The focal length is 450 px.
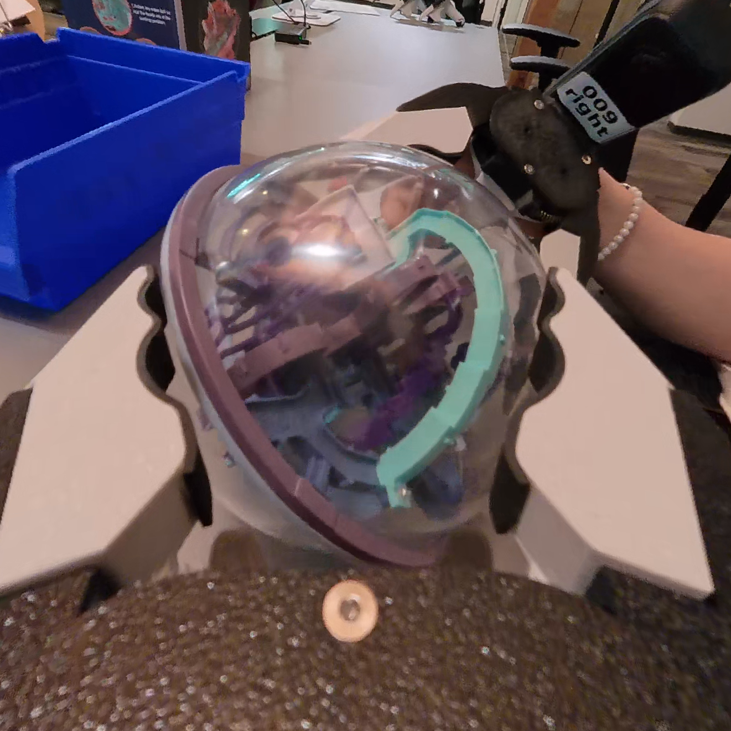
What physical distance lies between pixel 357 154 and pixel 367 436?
9.2cm

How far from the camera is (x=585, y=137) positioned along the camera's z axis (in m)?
0.238

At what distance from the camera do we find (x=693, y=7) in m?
0.154

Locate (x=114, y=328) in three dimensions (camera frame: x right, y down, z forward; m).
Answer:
(-0.056, -0.009, 0.098)

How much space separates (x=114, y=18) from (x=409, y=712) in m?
0.701

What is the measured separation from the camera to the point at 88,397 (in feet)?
0.272

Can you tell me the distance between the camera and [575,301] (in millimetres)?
111

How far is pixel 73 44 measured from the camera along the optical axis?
40.6cm

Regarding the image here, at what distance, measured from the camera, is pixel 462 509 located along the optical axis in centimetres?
13.8

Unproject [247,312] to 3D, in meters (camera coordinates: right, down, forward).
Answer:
(-0.032, -0.016, 0.120)

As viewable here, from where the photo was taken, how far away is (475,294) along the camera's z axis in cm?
13.1

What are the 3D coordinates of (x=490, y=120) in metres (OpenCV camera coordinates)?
(0.066, -0.131, 0.222)

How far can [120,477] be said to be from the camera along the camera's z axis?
71 millimetres

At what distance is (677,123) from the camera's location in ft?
11.357

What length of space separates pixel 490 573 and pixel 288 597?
0.024 meters

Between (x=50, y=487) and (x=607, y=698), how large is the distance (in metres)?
0.075

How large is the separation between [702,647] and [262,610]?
0.165ft
